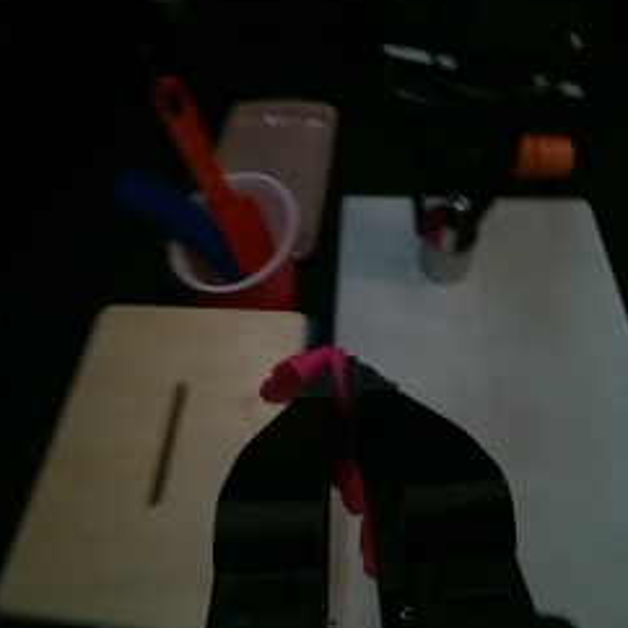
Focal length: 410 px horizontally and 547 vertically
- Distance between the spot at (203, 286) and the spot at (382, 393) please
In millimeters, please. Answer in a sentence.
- Measured point to point, the spot at (203, 286) and the spot at (382, 393) are 232 millimeters apart.
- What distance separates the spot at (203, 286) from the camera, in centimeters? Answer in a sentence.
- The range from the camera to the spot at (203, 286) is 31.6 centimeters.
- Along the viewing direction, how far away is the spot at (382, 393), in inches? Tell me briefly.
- The depth of the spot at (382, 393) is 4.4 inches.
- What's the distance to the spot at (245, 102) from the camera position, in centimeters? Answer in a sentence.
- The estimated depth of the spot at (245, 102) from the camera is 55.5 centimeters.
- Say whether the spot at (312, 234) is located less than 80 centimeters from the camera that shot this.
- Yes
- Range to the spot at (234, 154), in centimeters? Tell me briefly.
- The spot at (234, 154) is at a depth of 50.9 centimeters.
